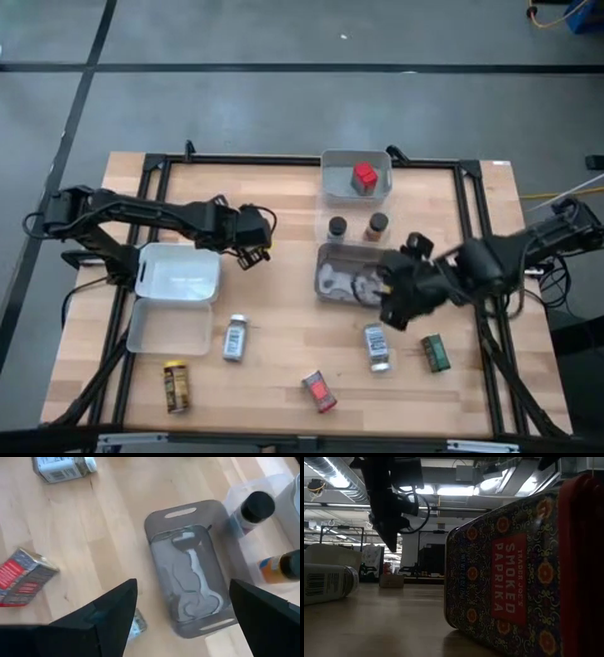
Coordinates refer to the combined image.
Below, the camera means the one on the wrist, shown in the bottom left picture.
> From the fingertips, how far forward (along the gripper axis) is the grey tray at (185,517), in m? Number only.
0.242
> For alignment with the grey tray at (185,517), what lateral step should the arm take, in m? Number only. Count right as positive.
+0.021
